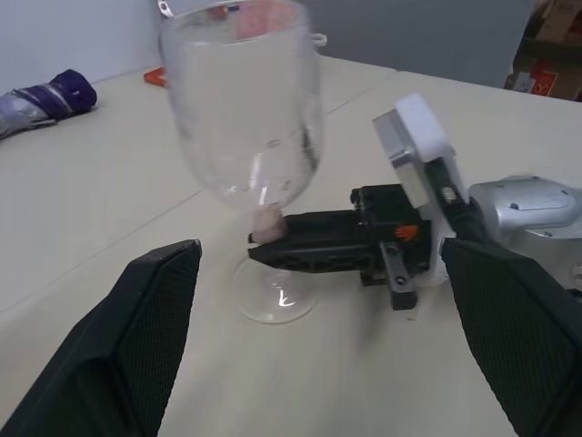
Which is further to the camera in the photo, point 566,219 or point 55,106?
point 55,106

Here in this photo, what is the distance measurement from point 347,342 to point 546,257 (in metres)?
0.124

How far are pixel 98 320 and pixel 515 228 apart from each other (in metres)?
0.213

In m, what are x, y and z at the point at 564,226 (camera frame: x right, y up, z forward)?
(0.154, -0.003, 0.203)

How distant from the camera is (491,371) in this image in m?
0.079

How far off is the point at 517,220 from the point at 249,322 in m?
0.172

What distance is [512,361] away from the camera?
0.237 feet

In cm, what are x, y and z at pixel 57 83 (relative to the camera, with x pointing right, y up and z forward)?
(-31.1, 18.2, 46.6)

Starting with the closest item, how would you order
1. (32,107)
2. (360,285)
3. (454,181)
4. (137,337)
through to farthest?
(137,337)
(454,181)
(360,285)
(32,107)

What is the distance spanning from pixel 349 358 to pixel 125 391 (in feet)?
0.565

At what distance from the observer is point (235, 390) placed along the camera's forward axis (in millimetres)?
198

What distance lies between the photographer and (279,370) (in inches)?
8.12

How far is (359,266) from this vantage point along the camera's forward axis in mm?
217

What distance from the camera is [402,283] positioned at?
0.179 m

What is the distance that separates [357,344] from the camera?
0.719 feet

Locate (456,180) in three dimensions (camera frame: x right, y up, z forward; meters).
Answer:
(0.078, 0.019, 0.172)

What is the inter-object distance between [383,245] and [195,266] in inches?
5.09

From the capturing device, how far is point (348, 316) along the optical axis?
0.235 meters

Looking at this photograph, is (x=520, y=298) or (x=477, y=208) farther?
(x=477, y=208)

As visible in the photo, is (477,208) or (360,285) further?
(360,285)

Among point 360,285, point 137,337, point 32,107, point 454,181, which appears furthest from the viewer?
point 32,107

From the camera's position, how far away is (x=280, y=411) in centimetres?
18.8

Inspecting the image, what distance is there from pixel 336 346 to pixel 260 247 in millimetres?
76
